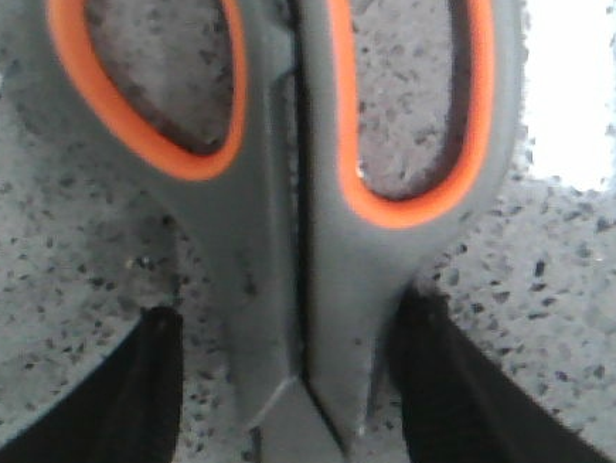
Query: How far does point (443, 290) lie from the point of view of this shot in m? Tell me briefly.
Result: 0.123 metres, roughly.
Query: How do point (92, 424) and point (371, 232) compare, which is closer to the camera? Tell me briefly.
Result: Point (92, 424) is in front.
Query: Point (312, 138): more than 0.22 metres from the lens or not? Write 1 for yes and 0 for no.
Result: 0
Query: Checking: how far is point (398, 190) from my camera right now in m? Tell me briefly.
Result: Maybe 0.119 metres.
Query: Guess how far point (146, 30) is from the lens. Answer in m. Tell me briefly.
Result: Around 0.116 metres.
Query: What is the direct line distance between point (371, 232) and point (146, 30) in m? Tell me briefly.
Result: The distance is about 0.051 metres.
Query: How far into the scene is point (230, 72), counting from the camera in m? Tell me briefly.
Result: Roughly 0.117 metres.
